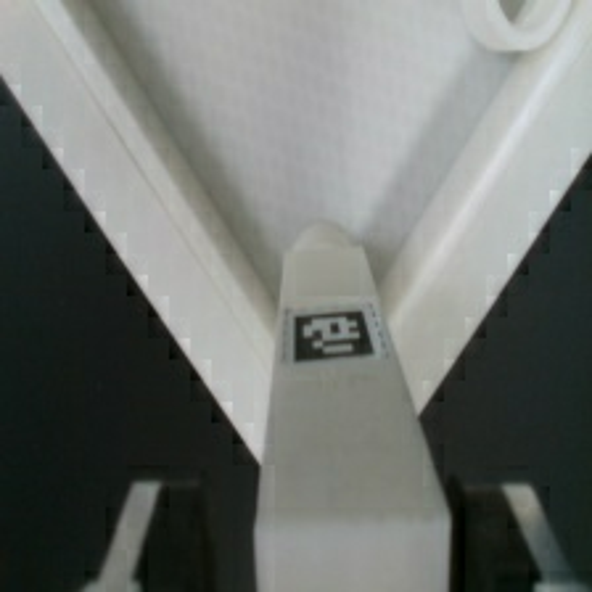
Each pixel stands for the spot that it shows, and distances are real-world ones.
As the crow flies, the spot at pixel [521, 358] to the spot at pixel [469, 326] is 50 millimetres.
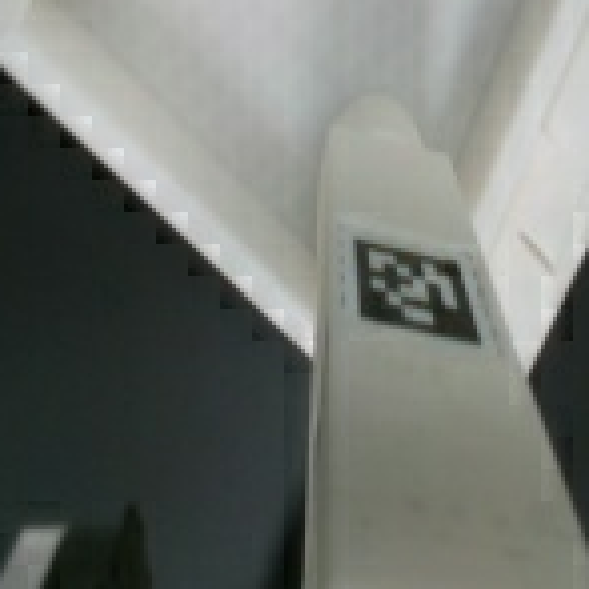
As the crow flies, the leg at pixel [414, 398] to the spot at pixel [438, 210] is 53 millimetres.
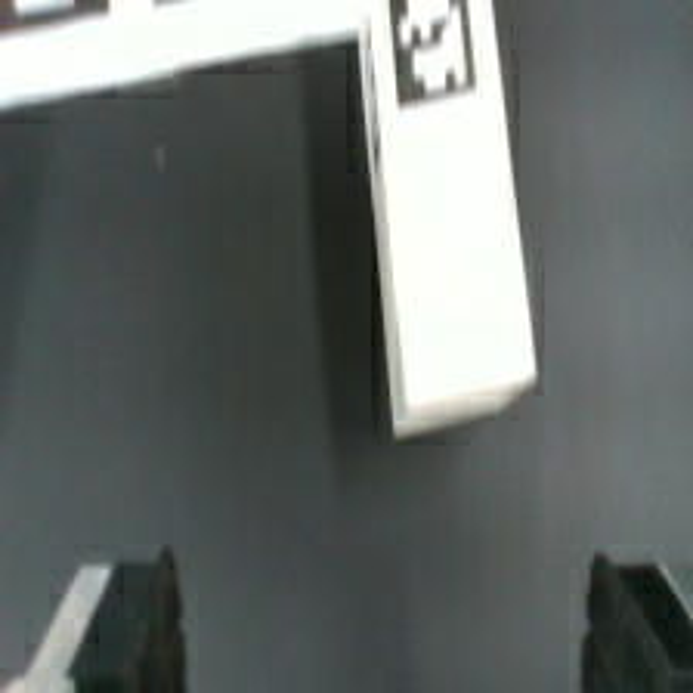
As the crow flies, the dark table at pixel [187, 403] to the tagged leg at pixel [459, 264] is 78 millimetres.
